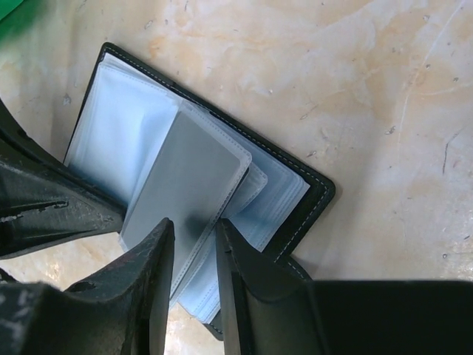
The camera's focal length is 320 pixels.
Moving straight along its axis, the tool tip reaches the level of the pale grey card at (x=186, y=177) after 1.0in.
